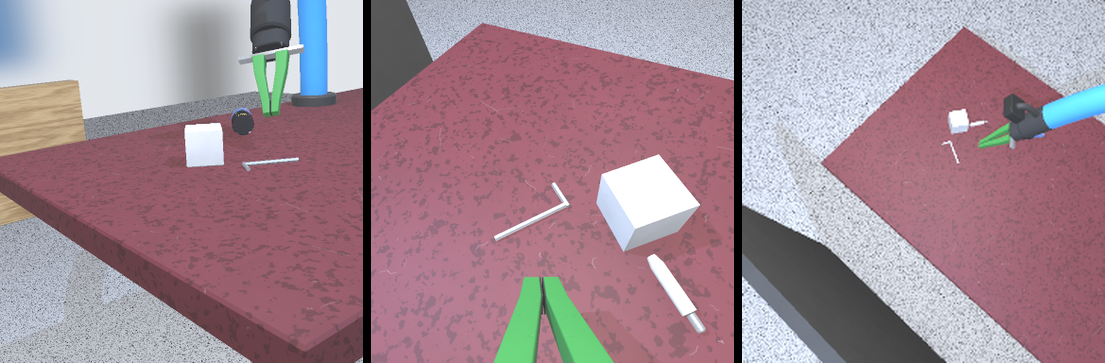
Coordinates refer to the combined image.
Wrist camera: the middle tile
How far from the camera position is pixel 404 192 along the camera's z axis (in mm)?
240

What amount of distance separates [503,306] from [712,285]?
0.458 feet

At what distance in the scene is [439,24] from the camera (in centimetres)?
169.1

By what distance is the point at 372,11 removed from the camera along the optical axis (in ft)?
1.407

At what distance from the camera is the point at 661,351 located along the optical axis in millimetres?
170

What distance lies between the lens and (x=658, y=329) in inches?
6.94

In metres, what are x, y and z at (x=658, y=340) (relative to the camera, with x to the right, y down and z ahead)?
(0.064, 0.097, 0.173)

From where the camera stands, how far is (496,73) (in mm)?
332

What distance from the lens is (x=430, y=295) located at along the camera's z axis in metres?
0.189

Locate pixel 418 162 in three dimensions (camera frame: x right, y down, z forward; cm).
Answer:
(-13.6, -2.0, 25.9)

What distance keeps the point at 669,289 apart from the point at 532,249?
94mm

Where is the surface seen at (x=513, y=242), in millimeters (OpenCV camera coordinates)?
(-31, 48, 210)

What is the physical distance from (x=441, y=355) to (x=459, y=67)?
12.62 inches

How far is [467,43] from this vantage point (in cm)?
37.7

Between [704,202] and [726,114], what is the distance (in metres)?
0.104

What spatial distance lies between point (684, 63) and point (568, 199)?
1.346 metres

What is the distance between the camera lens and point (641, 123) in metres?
0.273
